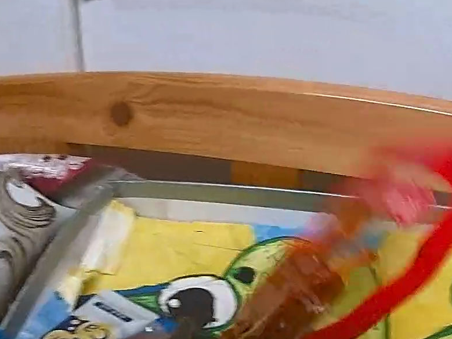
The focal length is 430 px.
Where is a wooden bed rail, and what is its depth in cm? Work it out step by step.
Position in the image: (278, 123)
Opposite edges: (272, 170), (285, 80)
Size in pixels = √((285 − 272)² + (170 − 80)²) = 91 px
Real size ≈ 5.9 cm
Depth = focal length × real size ÷ size in pixels = 430 × 5.9 ÷ 91 = 27.9 cm
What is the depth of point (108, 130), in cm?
30.3
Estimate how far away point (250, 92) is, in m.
0.26
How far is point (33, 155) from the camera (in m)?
0.30
